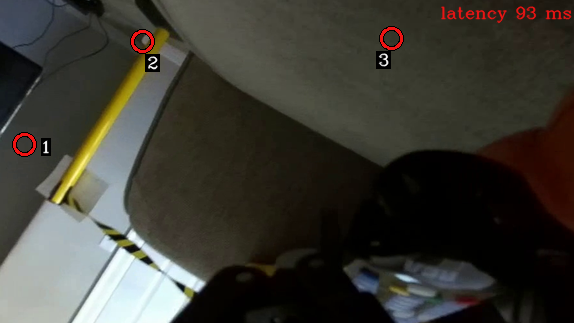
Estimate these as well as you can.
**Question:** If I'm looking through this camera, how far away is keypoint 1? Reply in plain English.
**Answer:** Somewhere near 2.92 m.

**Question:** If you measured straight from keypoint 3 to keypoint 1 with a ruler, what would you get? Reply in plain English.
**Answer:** That's roughly 3.12 m.

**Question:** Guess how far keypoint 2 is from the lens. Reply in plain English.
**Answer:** 2.98 m from the camera.

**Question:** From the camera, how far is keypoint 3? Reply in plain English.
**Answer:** About 0.23 m.

